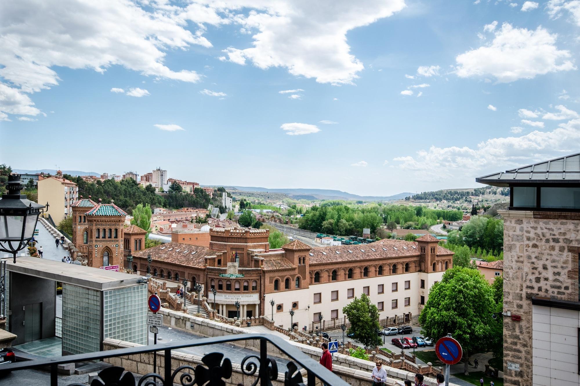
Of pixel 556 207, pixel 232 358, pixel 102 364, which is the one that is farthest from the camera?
pixel 232 358

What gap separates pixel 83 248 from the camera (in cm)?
3728

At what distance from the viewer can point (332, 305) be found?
38.5 meters

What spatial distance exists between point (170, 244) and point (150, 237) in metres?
22.5

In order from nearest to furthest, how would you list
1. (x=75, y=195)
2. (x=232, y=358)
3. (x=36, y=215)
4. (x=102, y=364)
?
1. (x=36, y=215)
2. (x=102, y=364)
3. (x=232, y=358)
4. (x=75, y=195)

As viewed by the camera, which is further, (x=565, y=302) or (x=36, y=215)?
(x=565, y=302)

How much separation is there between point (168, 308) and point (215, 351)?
76.8 ft

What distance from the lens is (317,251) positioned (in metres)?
39.2

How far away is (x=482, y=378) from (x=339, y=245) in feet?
57.0

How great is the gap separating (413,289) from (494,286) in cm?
967

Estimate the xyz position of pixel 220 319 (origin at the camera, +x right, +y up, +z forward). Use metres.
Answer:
(-4.06, -7.45, 24.50)

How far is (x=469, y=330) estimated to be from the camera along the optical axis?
28609 millimetres

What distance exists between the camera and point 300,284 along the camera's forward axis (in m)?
36.5

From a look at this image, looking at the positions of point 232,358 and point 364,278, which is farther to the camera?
point 364,278

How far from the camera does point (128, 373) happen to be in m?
2.43

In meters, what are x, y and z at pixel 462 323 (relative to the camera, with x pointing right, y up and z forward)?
(11.86, -8.94, 28.58)

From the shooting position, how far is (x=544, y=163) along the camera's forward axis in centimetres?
1064

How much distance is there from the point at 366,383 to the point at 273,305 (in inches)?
1018

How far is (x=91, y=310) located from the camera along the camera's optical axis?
9391mm

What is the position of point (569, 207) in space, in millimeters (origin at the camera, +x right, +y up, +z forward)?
(6699, -354, 9977)

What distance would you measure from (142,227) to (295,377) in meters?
58.1

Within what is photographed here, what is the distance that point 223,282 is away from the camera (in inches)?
1345

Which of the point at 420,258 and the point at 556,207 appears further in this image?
the point at 420,258
